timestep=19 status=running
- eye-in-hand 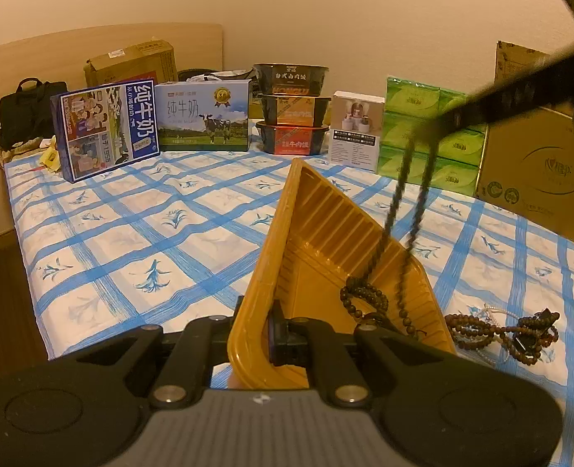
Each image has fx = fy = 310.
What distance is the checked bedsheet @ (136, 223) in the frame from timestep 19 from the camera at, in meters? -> 0.474 meters.
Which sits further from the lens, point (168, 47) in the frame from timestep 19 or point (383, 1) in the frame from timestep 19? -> Point (168, 47) in the frame from timestep 19.
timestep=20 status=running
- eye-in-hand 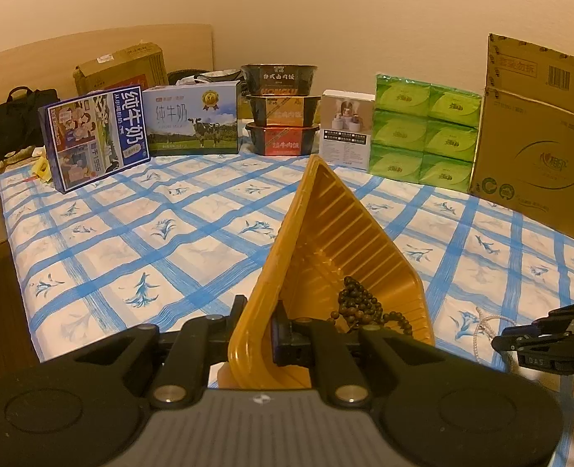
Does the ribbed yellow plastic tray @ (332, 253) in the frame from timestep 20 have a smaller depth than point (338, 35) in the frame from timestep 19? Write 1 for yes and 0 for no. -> 1
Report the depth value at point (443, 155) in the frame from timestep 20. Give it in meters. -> 0.663 meters.
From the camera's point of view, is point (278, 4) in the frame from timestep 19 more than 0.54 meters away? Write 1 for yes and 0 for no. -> 1
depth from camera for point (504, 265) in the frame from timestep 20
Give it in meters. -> 0.434 meters.
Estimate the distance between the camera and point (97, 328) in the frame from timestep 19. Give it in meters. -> 0.275 meters.
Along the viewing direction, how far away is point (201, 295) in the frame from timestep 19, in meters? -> 0.347 meters.
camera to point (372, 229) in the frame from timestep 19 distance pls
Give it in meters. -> 0.356 meters.
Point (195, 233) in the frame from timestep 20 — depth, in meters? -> 0.487 meters.
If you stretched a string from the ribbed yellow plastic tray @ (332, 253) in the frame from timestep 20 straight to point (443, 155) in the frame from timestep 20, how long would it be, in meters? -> 0.499 meters.
